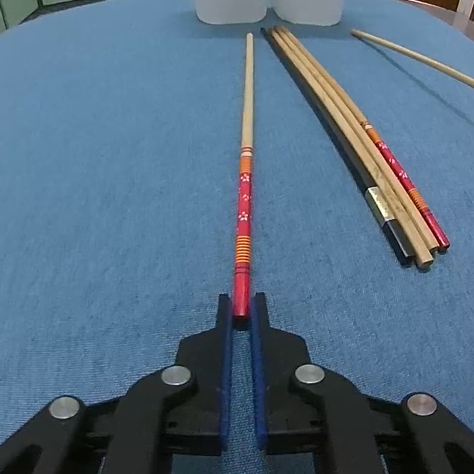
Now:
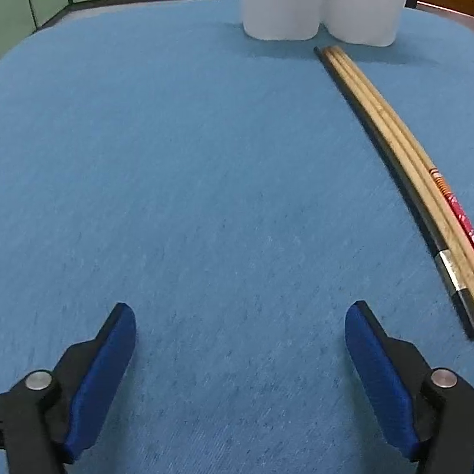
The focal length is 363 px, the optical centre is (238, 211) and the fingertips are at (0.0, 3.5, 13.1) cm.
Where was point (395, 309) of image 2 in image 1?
[324, 236]
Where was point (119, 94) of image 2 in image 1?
[77, 76]
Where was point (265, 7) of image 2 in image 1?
out of view
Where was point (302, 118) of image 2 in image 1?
[244, 86]
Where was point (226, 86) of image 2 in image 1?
[175, 65]
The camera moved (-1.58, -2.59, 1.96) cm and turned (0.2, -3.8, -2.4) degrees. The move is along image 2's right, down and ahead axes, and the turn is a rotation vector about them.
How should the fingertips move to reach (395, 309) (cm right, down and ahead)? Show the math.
Match in image 1: (324, 236)
Lens distortion: too large to triangulate
Depth by eye ~ 13.1 cm
Right of the camera ~ 6.2 cm
Down from the camera ~ 3.9 cm
Offset = (right, down, depth) - fingertips = (6.2, 3.9, 13.1) - (0.0, 3.5, 13.1) = (6.2, 0.4, 0.0) cm
Between the fingers? no
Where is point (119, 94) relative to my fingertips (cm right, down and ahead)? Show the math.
Match in image 1: (77, 76)
Lens distortion: too large to triangulate
Depth by eye ~ 22.7 cm
Right of the camera ~ -8.1 cm
Down from the camera ~ -7.9 cm
Offset = (right, down, depth) - fingertips = (-8.1, -7.9, 22.7) - (0.0, 3.5, 13.1) = (-8.1, -11.4, 9.6) cm
Between the fingers? no
